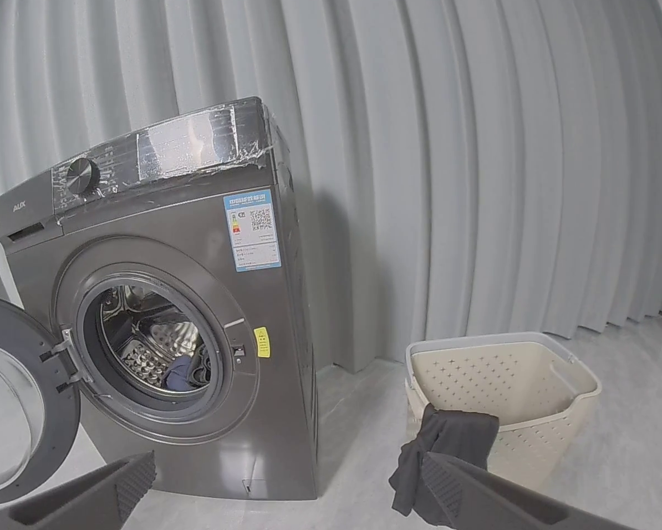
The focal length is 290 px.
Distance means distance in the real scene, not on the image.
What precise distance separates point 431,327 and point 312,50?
1096 millimetres

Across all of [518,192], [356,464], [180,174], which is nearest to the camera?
[180,174]

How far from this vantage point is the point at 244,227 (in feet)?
1.317

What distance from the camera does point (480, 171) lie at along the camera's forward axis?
1023 millimetres

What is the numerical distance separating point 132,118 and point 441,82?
107.8 centimetres

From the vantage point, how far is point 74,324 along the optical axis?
429mm

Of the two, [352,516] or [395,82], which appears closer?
[352,516]

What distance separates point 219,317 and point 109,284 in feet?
0.695

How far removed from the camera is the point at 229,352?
1.510ft

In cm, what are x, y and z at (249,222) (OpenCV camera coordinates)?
(-11.4, -6.3, 40.1)

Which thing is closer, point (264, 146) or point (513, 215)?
point (264, 146)

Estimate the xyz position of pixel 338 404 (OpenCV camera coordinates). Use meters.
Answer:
(0.038, 0.493, 0.952)

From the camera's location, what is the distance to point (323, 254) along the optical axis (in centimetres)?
105.5

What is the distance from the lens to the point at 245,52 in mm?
828

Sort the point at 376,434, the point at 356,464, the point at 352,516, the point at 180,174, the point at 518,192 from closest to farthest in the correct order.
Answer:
the point at 180,174 → the point at 352,516 → the point at 356,464 → the point at 376,434 → the point at 518,192

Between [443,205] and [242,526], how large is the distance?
1.162m

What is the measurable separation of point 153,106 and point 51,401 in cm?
94.4

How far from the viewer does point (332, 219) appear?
3.270 ft

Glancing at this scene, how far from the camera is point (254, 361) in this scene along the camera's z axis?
461mm

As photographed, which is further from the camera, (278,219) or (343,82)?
(343,82)

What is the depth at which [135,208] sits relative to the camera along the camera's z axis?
1.245 ft

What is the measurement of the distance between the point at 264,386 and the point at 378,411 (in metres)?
0.591

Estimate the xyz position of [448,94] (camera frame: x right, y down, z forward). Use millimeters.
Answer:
(404, -577, 902)
